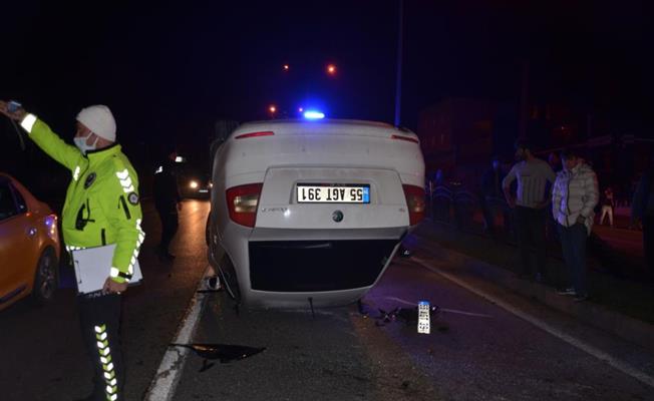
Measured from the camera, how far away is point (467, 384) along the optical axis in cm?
407

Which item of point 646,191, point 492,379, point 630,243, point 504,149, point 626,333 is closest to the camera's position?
point 492,379

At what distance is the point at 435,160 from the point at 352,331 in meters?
56.0

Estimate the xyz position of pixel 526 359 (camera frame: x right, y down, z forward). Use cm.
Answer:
(168, 134, 468)

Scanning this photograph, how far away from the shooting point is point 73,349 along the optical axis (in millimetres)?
4770

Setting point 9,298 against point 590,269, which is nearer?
point 9,298

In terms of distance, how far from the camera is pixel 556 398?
3861 mm

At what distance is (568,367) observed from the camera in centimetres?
449

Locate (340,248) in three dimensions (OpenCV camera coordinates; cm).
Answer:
(12, 41, 474)

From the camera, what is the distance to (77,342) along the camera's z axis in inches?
195

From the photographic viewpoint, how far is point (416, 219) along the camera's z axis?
4926mm

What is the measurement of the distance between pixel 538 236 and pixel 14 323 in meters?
6.30

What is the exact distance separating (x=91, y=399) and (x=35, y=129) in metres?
1.65

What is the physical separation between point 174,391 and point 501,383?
2.38 meters

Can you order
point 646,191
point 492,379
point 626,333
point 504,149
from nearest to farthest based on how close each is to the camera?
point 492,379, point 626,333, point 646,191, point 504,149

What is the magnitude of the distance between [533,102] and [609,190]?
2355cm

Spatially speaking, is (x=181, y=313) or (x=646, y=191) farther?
(x=646, y=191)

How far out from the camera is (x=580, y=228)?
21.3 ft

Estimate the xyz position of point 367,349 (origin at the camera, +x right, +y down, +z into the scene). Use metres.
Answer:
(0.36, 1.31, 4.88)

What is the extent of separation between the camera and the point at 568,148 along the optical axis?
6.91 m

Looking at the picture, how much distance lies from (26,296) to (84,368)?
227 centimetres

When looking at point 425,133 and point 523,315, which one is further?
point 425,133

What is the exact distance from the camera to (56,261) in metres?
6.87
